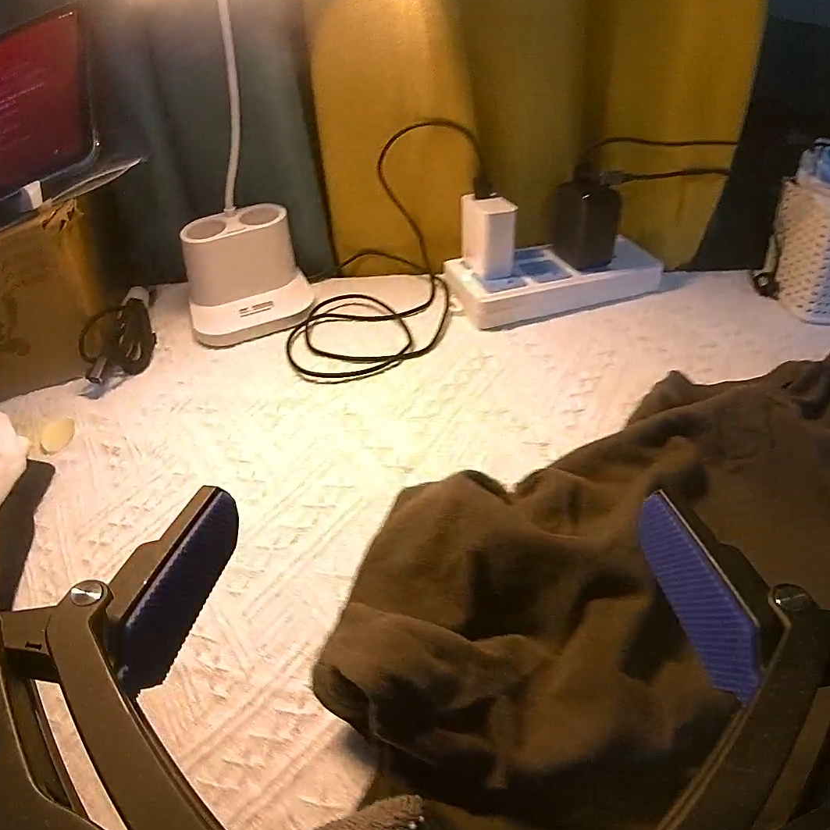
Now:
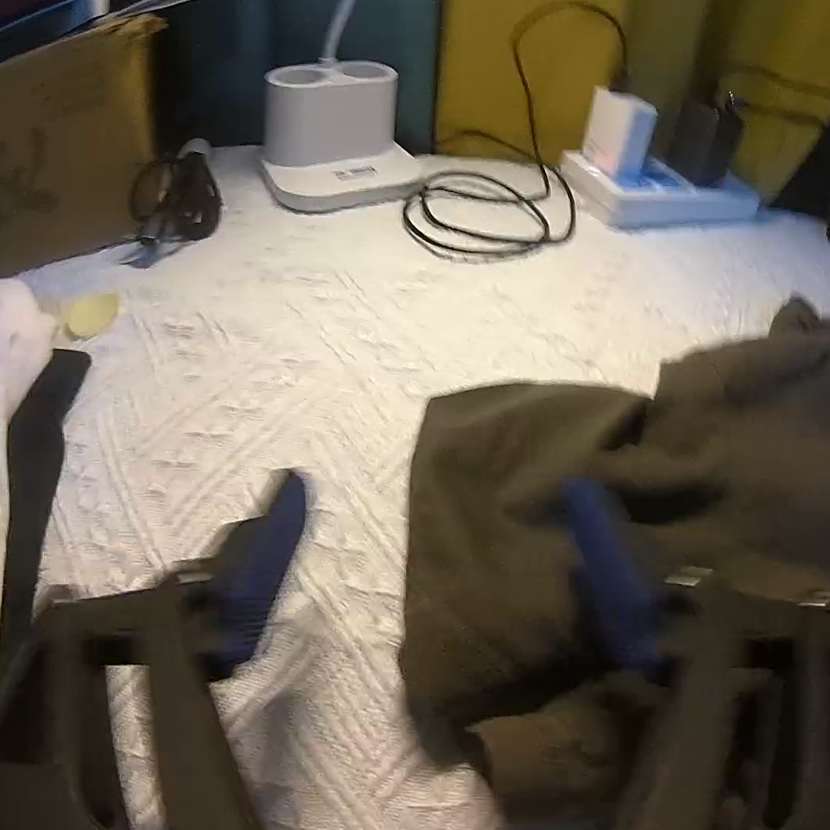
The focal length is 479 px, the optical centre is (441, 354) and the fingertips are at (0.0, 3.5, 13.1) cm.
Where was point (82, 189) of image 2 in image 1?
[45, 338]
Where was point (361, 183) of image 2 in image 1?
[258, 318]
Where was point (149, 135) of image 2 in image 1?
[89, 294]
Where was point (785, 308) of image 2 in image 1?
[656, 388]
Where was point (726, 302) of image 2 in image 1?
[587, 390]
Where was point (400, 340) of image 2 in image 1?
[255, 457]
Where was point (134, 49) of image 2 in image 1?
[66, 231]
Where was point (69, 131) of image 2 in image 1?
[29, 297]
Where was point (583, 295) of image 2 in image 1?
[424, 405]
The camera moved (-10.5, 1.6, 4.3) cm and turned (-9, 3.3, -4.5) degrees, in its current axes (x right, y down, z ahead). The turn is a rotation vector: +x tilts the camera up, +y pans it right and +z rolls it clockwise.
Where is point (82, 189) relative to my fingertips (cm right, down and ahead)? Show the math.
Same point in image 1: (45, 338)
Lens distortion: too large to triangulate
Depth by eye ≈ 19.8 cm
Right of the camera ≈ -19.9 cm
Down from the camera ≈ -9.1 cm
From the fingertips = (right, down, depth) − fingertips = (-19.9, -9.1, 19.8) − (0.0, 3.5, 13.1) = (-19.9, -12.6, 6.7) cm
Is that point where the fingertips would close? no
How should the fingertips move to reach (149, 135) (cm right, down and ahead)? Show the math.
Same point in image 1: (89, 294)
Lens distortion: too large to triangulate
Depth by eye ≈ 21.1 cm
Right of the camera ≈ -16.4 cm
Down from the camera ≈ -12.3 cm
From the fingertips = (right, down, depth) − fingertips = (-16.4, -12.3, 21.1) − (0.0, 3.5, 13.1) = (-16.4, -15.8, 8.0) cm
Is that point where the fingertips would close? no
